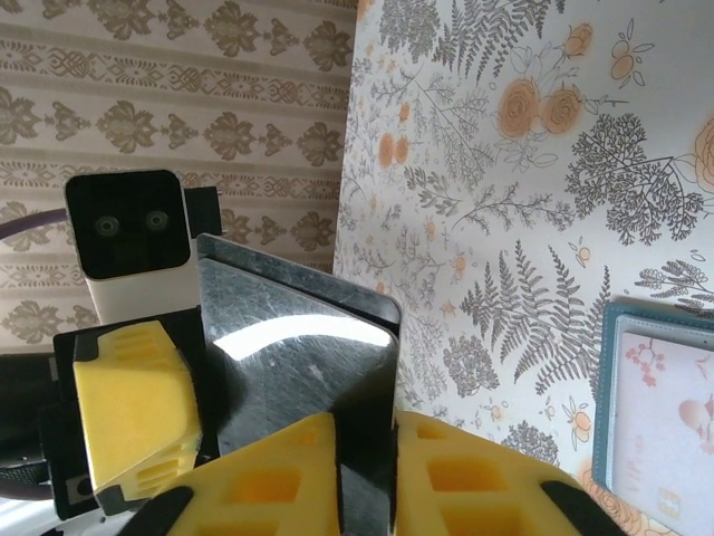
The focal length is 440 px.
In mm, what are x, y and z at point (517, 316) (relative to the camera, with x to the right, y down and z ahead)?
(112, 35, 309)

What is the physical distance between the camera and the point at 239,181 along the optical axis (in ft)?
2.154

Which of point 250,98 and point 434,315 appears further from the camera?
point 250,98

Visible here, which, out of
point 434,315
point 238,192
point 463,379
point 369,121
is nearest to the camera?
point 463,379

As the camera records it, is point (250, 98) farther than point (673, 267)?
Yes

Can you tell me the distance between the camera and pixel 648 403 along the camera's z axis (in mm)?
207

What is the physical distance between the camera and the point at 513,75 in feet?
1.007

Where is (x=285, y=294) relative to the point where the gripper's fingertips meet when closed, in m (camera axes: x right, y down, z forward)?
(-0.017, -0.030, 0.000)

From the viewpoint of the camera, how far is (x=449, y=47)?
38.0cm

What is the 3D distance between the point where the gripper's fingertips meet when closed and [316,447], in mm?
21

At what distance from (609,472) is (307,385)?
214 mm

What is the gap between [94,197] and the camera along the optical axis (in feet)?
0.551

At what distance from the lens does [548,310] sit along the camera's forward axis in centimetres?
28.2

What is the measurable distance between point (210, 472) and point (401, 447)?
0.101ft

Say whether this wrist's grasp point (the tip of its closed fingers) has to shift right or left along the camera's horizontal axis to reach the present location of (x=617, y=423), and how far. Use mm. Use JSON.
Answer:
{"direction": "right", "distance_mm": 132}

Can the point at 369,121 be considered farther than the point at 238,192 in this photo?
No

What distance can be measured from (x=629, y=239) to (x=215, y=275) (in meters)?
0.215

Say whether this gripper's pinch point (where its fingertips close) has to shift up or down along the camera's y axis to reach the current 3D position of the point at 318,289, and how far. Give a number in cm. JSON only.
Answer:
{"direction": "up", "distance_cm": 3.1}

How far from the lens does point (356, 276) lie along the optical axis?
0.595 m

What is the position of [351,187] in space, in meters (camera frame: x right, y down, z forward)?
(-0.012, -0.112, 0.607)

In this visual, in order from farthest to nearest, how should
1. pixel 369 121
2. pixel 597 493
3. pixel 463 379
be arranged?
1. pixel 369 121
2. pixel 463 379
3. pixel 597 493

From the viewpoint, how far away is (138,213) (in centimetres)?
17.6

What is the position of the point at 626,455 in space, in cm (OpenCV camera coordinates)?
(13.5, 9.5, 21.9)

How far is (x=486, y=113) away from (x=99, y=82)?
500mm

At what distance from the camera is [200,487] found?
6.2cm

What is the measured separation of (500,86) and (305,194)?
1.399 feet

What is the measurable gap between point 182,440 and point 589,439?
0.239 m
